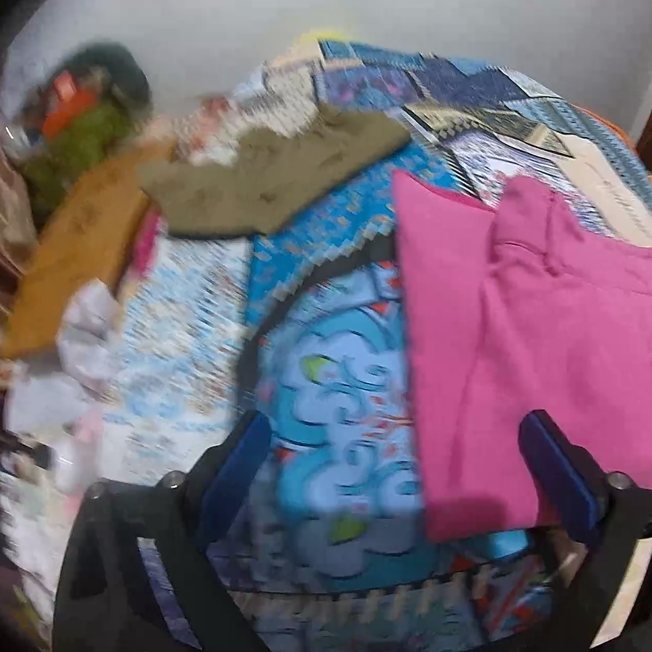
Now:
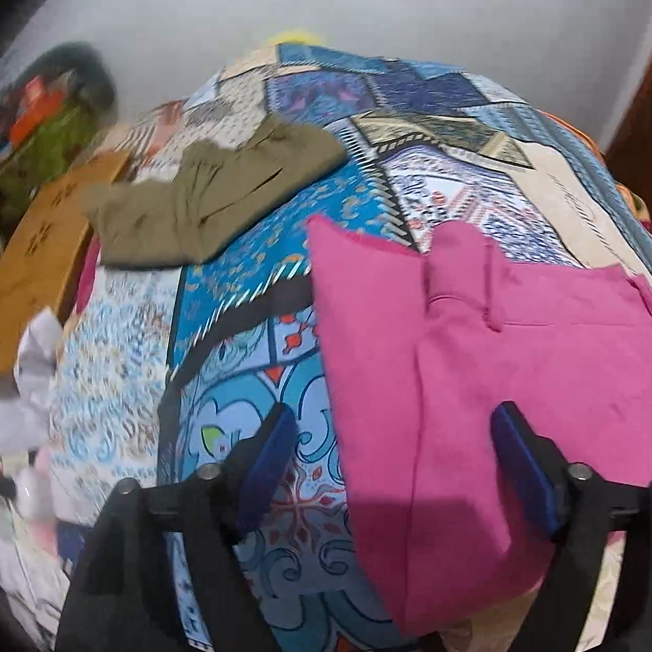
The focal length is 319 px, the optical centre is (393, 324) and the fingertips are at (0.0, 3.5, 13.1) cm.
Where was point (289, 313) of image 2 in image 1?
[385, 260]
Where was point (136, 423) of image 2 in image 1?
[203, 379]
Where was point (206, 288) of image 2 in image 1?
[280, 251]
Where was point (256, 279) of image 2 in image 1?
[341, 236]
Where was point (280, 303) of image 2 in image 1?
[374, 253]
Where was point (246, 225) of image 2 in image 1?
[313, 199]
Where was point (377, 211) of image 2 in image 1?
[451, 182]
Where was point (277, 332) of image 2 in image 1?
[377, 274]
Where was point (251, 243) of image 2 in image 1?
[327, 210]
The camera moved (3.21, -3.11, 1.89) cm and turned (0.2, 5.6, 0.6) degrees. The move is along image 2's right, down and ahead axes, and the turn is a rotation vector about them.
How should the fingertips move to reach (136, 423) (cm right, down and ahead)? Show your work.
In image 1: (203, 379)
Lens distortion: too large to triangulate
Depth by eye: about 17.0 cm
Right of the camera: about -19.1 cm
Down from the camera: about 7.4 cm
From the fingertips = (right, down, depth) - fingertips = (-19.1, 7.4, 17.0) - (0.0, 3.5, 13.1) = (-19.1, 3.9, 3.9) cm
Would the fingertips close on that exact spot? no
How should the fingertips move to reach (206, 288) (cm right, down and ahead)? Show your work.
In image 1: (280, 251)
Lens distortion: too large to triangulate
Depth by eye: about 23.7 cm
Right of the camera: about -15.9 cm
Down from the camera: about -3.1 cm
From the fingertips = (right, down, depth) - fingertips = (-15.9, -3.1, 23.7) - (0.0, 3.5, 13.1) = (-15.9, -6.6, 10.6) cm
Would the fingertips close on that exact spot? no
